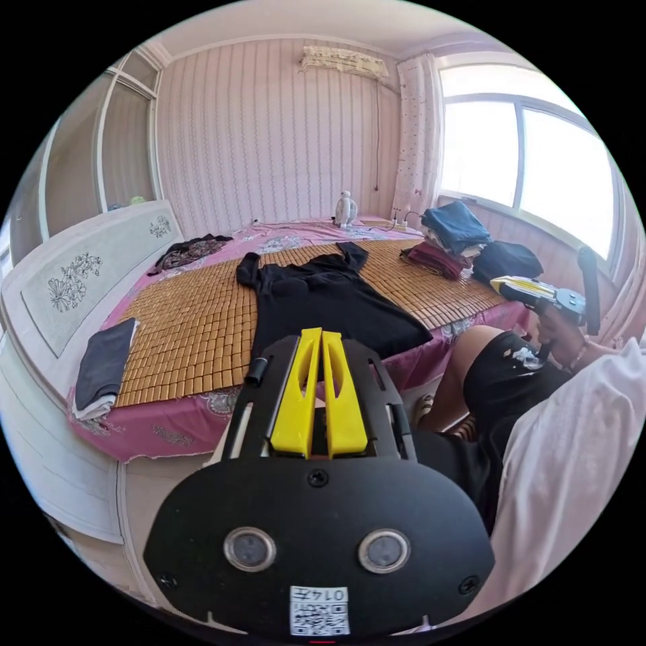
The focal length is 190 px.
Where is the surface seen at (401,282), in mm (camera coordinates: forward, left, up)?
(956, -415, 256)

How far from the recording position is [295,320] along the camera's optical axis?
714mm

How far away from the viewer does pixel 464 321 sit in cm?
72.7

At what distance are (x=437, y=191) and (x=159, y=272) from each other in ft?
11.901

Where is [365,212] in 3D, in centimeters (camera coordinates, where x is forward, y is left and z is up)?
(290.2, -70.9, 205.1)

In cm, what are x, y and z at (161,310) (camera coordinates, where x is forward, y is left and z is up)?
(83.8, 92.8, 10.9)

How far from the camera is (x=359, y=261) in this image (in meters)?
1.143

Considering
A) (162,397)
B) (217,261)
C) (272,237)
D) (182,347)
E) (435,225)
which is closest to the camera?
(162,397)

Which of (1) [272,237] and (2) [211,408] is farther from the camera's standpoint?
(1) [272,237]

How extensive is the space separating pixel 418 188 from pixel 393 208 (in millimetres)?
645

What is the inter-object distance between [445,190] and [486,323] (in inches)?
103.00

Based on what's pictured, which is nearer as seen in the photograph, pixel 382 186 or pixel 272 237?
pixel 272 237

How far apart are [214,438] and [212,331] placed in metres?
0.428

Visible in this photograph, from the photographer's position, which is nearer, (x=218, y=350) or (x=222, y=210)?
(x=218, y=350)

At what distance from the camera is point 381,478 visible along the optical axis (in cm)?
4.7

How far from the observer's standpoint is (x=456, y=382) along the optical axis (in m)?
0.683

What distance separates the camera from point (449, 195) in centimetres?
198.5

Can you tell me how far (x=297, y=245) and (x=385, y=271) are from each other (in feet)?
2.735

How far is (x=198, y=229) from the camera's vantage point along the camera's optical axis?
2.272m

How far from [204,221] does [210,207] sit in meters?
0.229

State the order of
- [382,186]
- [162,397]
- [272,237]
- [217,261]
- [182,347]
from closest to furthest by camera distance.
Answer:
[162,397]
[182,347]
[217,261]
[272,237]
[382,186]

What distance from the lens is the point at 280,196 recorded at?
7.907 ft

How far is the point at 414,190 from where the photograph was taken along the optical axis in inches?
90.24
